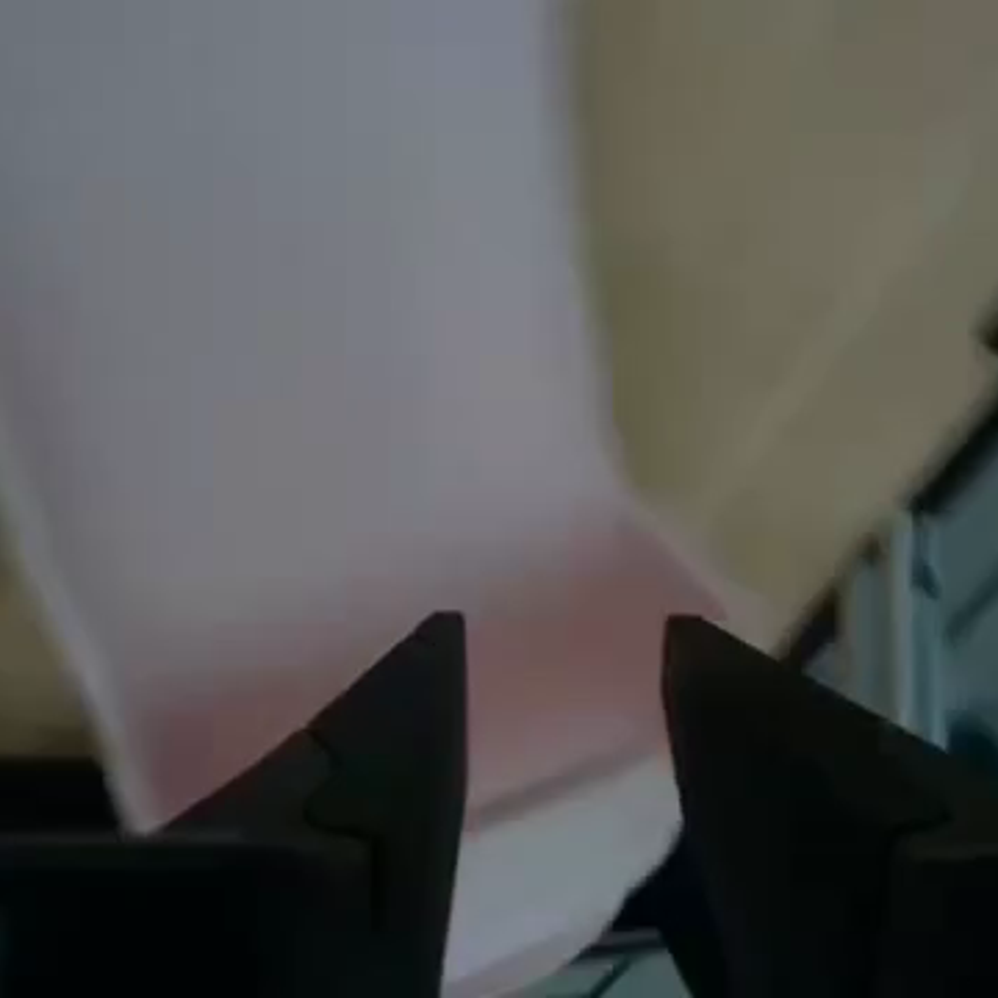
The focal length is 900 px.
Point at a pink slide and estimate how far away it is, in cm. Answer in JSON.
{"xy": [217, 198], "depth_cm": 12.9}
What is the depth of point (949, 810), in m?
0.061
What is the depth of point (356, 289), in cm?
14.5
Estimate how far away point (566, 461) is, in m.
0.181
